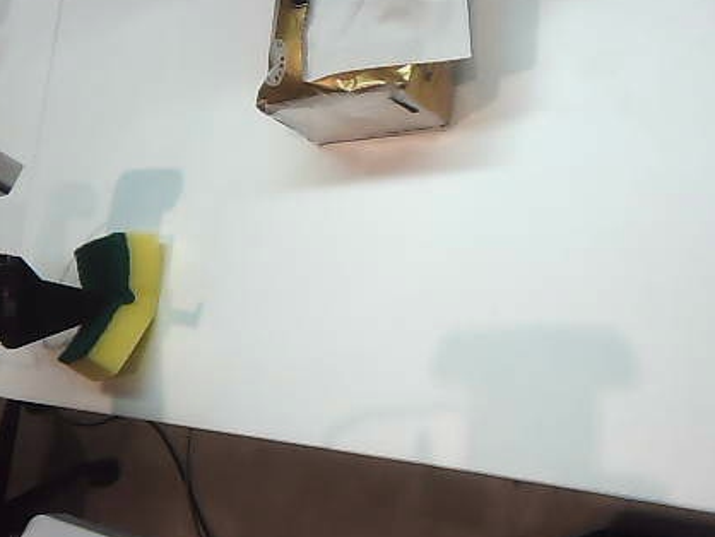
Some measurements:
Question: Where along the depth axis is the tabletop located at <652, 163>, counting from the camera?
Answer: 33.7 cm

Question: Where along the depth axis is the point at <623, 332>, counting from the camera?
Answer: 32.9 cm

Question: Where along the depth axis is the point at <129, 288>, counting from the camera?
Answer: 54.4 cm

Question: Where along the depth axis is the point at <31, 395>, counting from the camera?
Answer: 64.3 cm

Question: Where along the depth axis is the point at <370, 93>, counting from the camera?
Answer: 38.8 cm

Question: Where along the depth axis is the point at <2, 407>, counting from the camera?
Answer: 214.1 cm

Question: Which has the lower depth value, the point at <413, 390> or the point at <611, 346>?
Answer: the point at <611, 346>

